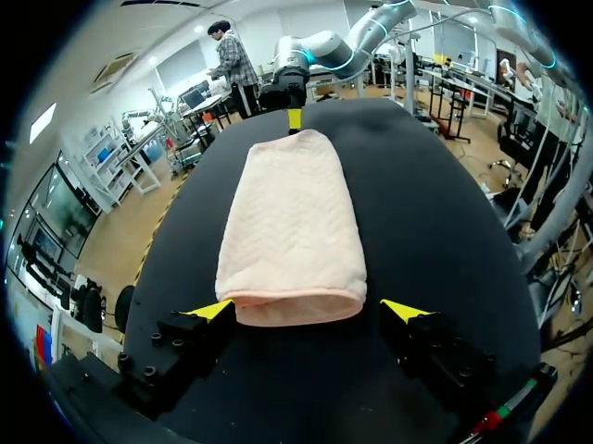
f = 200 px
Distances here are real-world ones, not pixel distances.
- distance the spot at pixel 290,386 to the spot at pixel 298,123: 413 millimeters
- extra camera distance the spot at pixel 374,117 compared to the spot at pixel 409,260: 251 millimeters
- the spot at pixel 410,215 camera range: 251 millimeters
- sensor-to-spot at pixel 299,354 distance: 175 millimeters
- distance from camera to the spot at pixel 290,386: 153 millimeters
